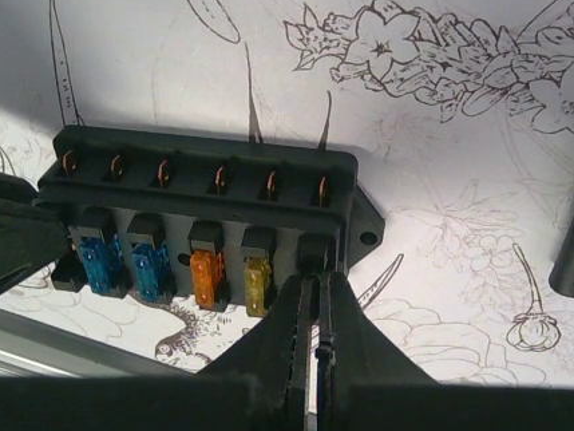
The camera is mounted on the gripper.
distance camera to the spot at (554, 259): 166 millimeters
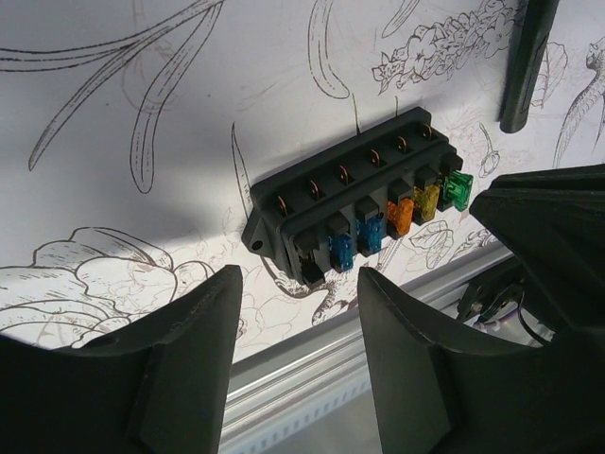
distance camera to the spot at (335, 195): 154 millimeters
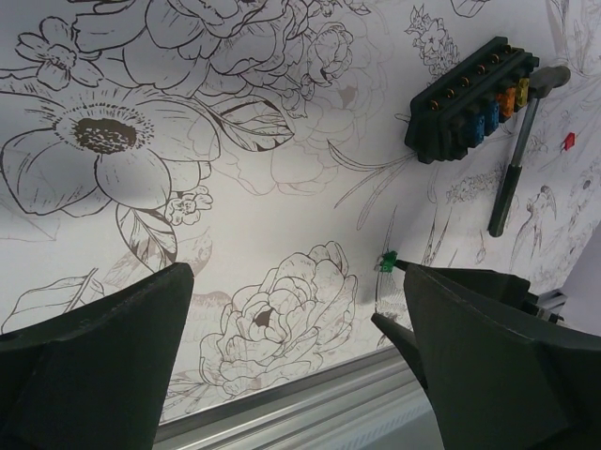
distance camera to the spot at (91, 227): 163 millimeters
